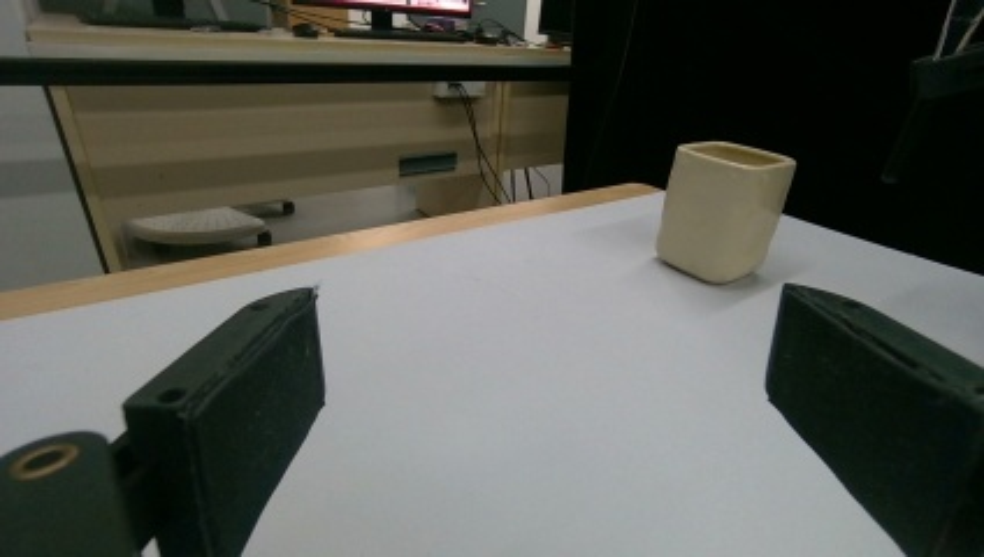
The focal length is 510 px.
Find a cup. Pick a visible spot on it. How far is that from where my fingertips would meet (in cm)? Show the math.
Where the fingertips would meet: at (535, 312), depth ≈ 11.4 cm
Cup: at (729, 182), depth ≈ 40.3 cm
Forward = object depth - fingertip depth = 40.3 - 11.4 = 28.9 cm
Right of the fingertips ≈ 18.1 cm
Down from the fingertips ≈ -8.5 cm
Total distance = sqrt(forward^2 + right^2 + down^2) = sqrt(28.9^2 + 18.1^2 + (-8.5)^2) = 35.1 cm
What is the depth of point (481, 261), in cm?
46.4
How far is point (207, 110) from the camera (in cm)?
123.5
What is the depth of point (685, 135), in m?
1.182
